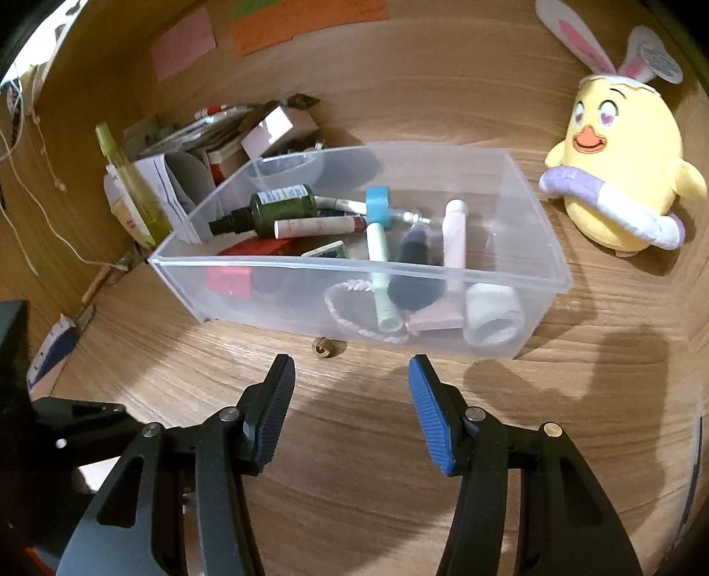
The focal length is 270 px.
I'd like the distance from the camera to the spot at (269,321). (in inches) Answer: around 7.4 in
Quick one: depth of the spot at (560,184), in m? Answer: around 0.168 m
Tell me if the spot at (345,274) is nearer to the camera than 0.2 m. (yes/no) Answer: yes
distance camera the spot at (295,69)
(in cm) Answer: around 25.8 cm
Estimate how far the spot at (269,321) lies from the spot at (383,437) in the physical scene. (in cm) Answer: around 11.0 cm
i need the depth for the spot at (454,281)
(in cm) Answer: around 10.9 cm
